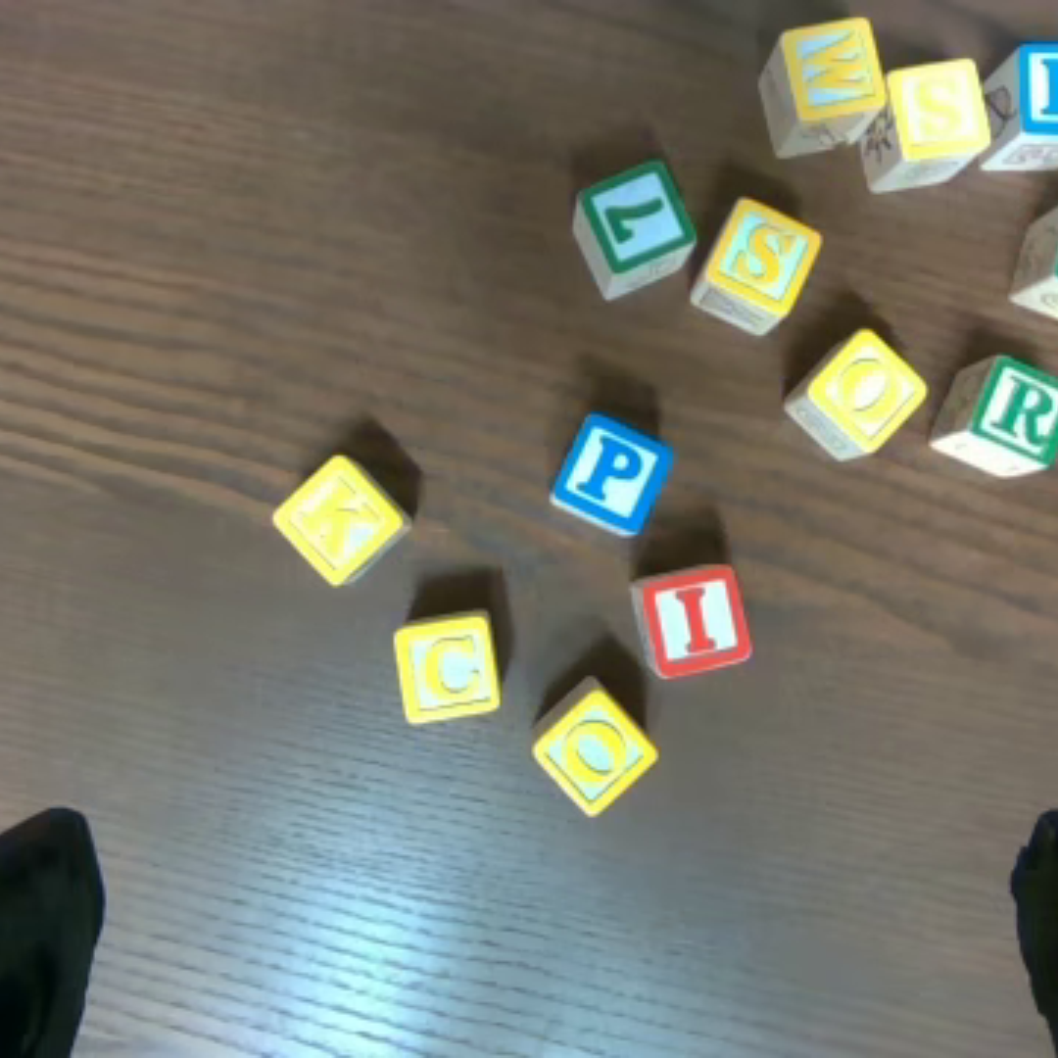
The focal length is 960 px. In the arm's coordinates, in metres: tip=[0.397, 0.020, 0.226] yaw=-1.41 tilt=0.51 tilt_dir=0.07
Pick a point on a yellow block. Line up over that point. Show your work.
Yellow block: pixel (442, 648)
Where the gripper would land: (510, 664)
Offset right in the image ~ -0.022 m
Offset up in the image ~ 0.007 m
Image right, in the arm's axes = (cos(yaw), sin(yaw)) = (cos(-1.41), sin(-1.41)) = (0.160, -0.987)
Image up, in the arm's axes = (-sin(yaw), cos(yaw)) = (0.987, 0.160)
Move = offset right * image right + offset up * image up = -0.022 * (0.160, -0.987) + 0.007 * (0.987, 0.160) = (0.003, 0.023) m
Target = tip + move = (0.397, 0.020) + (0.003, 0.023) = (0.400, 0.043) m
Distance to move = sqrt(0.003**2 + 0.023**2) = 0.023 m
Lined up before moving (within 0.02 m)? 0.023 >= 0.02, so no
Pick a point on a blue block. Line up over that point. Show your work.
Blue block: pixel (618, 465)
Where the gripper would land: (510, 664)
Offset right in the image ~ 0.033 m
Offset up in the image ~ 0.065 m
Image right, in the arm's axes = (cos(yaw), sin(yaw)) = (cos(-1.41), sin(-1.41)) = (0.160, -0.987)
Image up, in the arm's axes = (-sin(yaw), cos(yaw)) = (0.987, 0.160)
Move = offset right * image right + offset up * image up = 0.033 * (0.160, -0.987) + 0.065 * (0.987, 0.160) = (0.069, -0.022) m
Target = tip + move = (0.397, 0.020) + (0.069, -0.022) = (0.466, -0.002) m
Distance to move = sqrt(0.069**2 + (-0.022)**2) = 0.072 m
Lined up before moving (within 0.02 m)? 0.072 >= 0.02, so no
